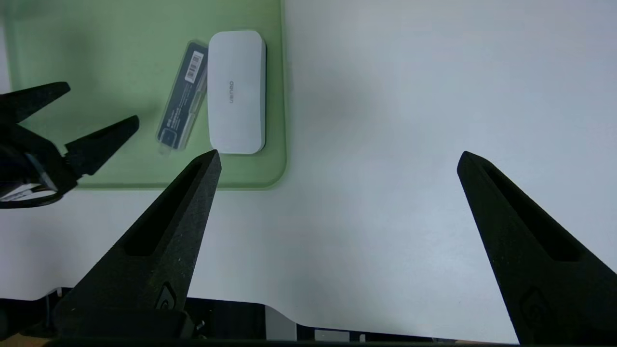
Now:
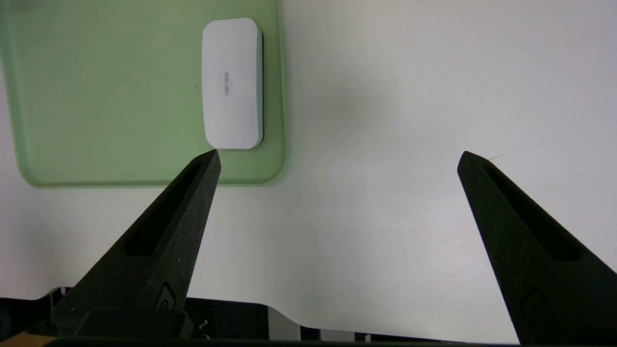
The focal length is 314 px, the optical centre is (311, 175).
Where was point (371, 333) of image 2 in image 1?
[366, 332]
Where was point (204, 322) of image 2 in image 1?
[201, 322]
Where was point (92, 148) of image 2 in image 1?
hidden
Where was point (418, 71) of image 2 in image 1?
[413, 82]
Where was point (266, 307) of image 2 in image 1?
[264, 307]
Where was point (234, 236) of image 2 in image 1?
[235, 238]
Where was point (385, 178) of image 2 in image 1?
[382, 182]
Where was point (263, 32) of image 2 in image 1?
[267, 42]
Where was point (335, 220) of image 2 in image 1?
[333, 223]
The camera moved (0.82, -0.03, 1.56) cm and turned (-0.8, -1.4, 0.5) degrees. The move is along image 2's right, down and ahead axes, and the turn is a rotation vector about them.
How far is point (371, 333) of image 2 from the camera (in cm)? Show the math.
Match in image 1: (366, 332)
Lens distortion: small
Without the rotation = (366, 332) rotated by (0.8, 1.4, -0.5) degrees = (375, 327)
Shift in y = 327 - 333 = -6 px, too small to triangulate
Depth ≈ 34.2 cm
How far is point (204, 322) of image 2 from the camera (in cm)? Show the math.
Match in image 1: (201, 322)
Lens distortion: small
Without the rotation = (201, 322) rotated by (0.8, 1.4, -0.5) degrees = (211, 316)
Shift in x = 211 - 204 = 7 px, too small to triangulate
Depth ≈ 52.5 cm
